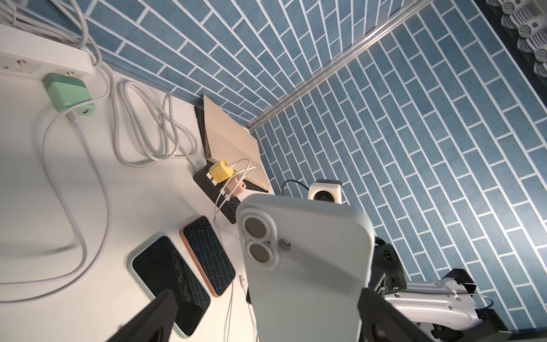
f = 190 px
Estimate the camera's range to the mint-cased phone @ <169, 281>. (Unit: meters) about 0.307 m
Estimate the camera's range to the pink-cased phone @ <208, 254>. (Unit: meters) about 0.388 m
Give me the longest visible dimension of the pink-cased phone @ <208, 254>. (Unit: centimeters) about 14.4 cm
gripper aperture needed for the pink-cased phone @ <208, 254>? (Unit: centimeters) about 6.2 cm
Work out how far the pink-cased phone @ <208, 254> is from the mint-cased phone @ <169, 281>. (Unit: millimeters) about 91 mm
